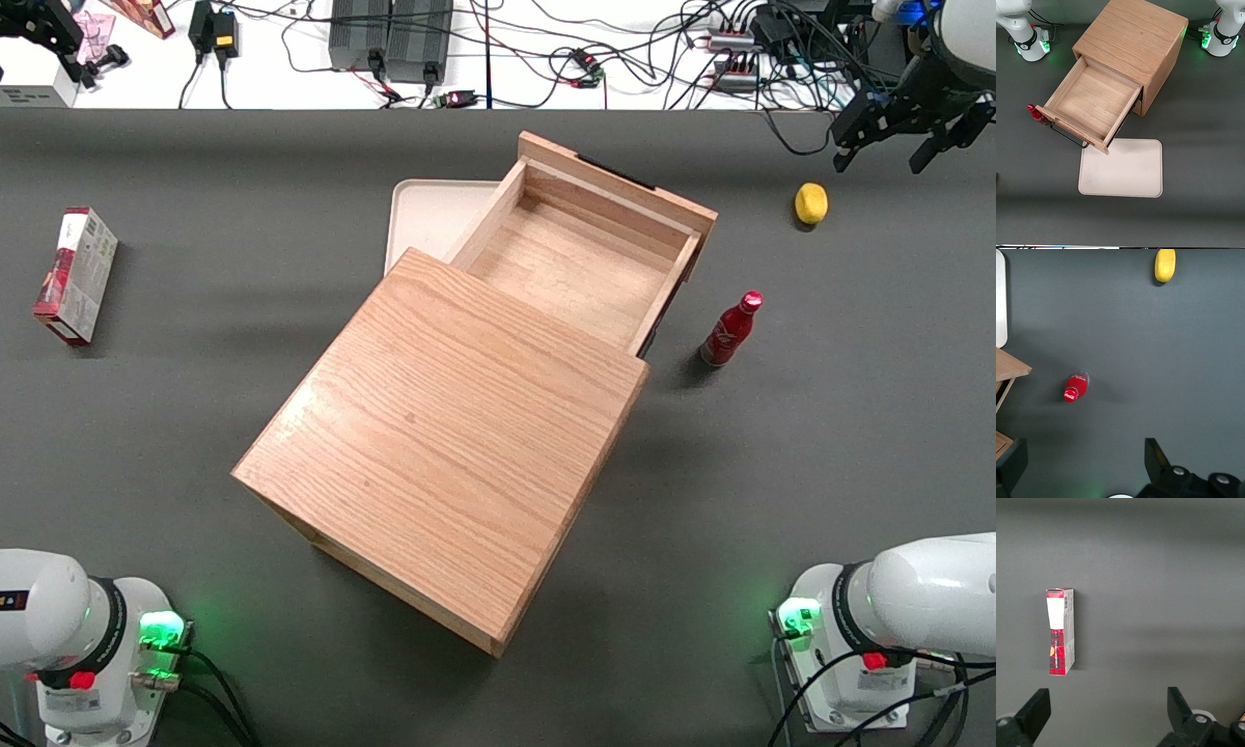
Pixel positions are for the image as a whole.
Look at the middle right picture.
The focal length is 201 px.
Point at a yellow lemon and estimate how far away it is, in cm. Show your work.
Position in the image: (1164, 265)
Endpoints: (1154, 265), (1175, 265)
Apparent size = 1175 - 1154 = 21 px
Actual size: about 5.3 cm
Distance = focal length * actual size / apparent size = 201 * 5.3 / 21 = 50.7 cm
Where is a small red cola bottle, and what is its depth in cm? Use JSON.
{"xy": [1076, 388], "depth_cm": 43.3}
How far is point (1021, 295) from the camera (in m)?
0.566
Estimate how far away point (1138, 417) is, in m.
0.615
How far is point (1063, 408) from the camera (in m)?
0.614
